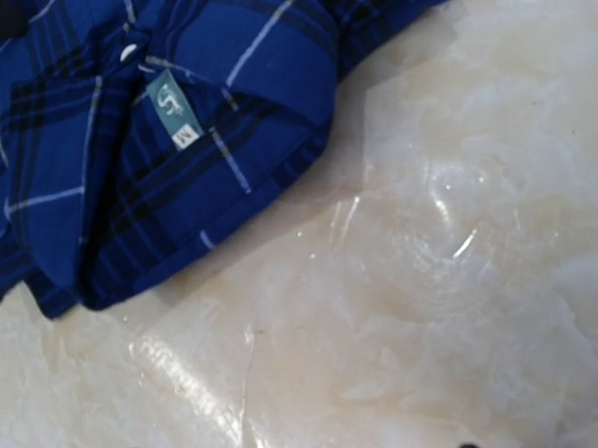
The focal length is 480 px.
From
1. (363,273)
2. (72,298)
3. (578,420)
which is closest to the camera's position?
(578,420)

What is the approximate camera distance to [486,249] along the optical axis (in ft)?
0.581

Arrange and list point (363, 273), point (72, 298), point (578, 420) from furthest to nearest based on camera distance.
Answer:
point (72, 298) → point (363, 273) → point (578, 420)

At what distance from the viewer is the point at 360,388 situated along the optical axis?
181mm

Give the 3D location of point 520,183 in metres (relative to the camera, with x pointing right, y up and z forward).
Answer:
(0.090, 0.016, 0.178)

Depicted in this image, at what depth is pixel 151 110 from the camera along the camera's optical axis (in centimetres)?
22.0

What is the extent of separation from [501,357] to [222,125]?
147mm

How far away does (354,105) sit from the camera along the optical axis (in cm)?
21.4

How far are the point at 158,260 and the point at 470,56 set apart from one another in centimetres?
16.7

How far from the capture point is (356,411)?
0.180 metres

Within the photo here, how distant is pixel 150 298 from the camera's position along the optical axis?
0.751 ft

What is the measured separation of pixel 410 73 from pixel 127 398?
205mm

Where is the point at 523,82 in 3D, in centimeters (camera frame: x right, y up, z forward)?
(9.8, 6.1, 18.7)

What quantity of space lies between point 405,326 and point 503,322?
0.037 meters

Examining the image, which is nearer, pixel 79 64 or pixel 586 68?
pixel 586 68

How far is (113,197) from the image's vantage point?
0.220m

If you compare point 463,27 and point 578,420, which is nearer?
point 578,420

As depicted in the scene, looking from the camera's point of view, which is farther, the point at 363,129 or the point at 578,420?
the point at 363,129

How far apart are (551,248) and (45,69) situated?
294 mm

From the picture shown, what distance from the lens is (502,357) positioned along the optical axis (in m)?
0.165

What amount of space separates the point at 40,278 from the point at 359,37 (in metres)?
0.216

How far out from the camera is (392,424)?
0.173m

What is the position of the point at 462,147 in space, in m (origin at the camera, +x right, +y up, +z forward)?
(0.070, 0.032, 0.191)
